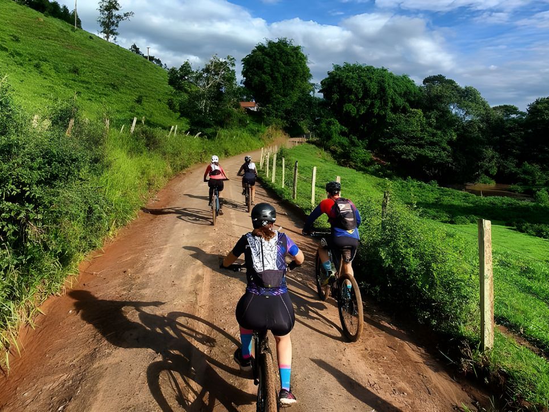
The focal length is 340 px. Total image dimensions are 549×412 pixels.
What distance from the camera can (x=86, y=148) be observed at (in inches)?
370

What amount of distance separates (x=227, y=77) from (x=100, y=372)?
25.6 metres

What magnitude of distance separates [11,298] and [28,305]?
27cm

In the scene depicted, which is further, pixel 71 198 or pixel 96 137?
pixel 96 137

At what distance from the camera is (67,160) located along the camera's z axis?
6844 millimetres

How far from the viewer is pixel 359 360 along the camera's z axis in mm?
4188

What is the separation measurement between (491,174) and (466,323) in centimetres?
4394

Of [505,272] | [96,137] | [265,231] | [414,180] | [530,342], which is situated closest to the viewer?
[265,231]

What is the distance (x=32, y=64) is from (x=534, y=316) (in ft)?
126

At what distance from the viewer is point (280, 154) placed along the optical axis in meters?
29.7

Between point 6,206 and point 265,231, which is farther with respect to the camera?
point 6,206

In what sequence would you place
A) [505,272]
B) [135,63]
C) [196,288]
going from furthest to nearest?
[135,63] > [505,272] > [196,288]

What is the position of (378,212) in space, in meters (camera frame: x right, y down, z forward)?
(2.37, 0.15, 7.74)

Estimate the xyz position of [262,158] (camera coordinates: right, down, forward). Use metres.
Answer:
(-0.83, -3.33, 23.84)

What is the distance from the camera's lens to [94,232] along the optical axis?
7.51 m

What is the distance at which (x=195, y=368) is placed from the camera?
3.87 metres

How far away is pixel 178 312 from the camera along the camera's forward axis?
506 cm

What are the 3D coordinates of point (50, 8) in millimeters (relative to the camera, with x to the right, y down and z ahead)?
(-38196, -33610, 57575)

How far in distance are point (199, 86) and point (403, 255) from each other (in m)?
24.9

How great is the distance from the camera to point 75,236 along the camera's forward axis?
21.4 ft

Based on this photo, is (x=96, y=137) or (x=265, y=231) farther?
(x=96, y=137)

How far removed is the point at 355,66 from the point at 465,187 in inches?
870

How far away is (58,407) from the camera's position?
11.1ft
